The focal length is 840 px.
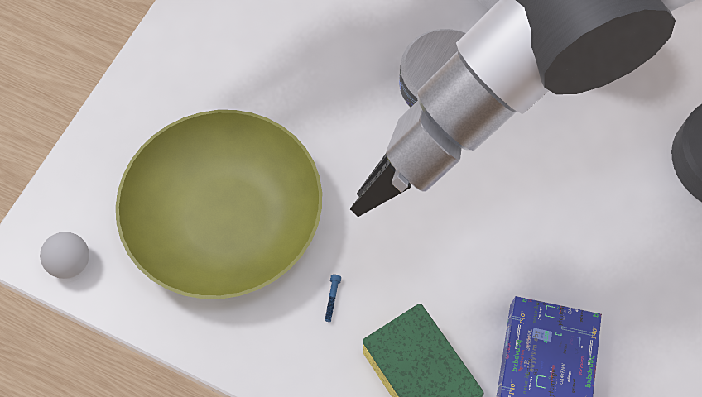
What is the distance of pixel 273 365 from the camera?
699 millimetres

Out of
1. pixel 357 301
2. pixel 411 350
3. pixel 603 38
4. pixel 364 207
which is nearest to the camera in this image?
pixel 603 38

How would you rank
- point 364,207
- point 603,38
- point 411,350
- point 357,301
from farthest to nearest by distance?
point 357,301
point 411,350
point 364,207
point 603,38

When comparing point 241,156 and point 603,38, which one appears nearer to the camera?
point 603,38

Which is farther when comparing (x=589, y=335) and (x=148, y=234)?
(x=148, y=234)

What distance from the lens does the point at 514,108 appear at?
0.51m

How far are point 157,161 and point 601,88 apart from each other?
420 millimetres

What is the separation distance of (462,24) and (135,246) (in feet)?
1.25

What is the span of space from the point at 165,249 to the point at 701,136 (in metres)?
0.48

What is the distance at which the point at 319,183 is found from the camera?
2.369ft

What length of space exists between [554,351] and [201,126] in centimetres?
36.0

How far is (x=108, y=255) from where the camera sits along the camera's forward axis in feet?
2.42

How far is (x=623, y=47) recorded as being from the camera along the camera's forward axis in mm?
485

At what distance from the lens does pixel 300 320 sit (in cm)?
71.4

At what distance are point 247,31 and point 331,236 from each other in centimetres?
23.3

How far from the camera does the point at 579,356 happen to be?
67.3 cm

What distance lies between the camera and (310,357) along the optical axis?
70.1 cm

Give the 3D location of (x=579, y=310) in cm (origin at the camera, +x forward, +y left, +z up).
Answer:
(68.9, -18.6, -9.2)

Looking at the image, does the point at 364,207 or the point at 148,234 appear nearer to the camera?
the point at 364,207

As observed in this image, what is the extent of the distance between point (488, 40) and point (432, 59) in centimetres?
28.1

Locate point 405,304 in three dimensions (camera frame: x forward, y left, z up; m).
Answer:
(0.719, -0.046, -0.091)

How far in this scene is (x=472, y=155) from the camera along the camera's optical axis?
2.545 feet

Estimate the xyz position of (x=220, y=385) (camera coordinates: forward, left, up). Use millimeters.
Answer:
(692, 107, -153)
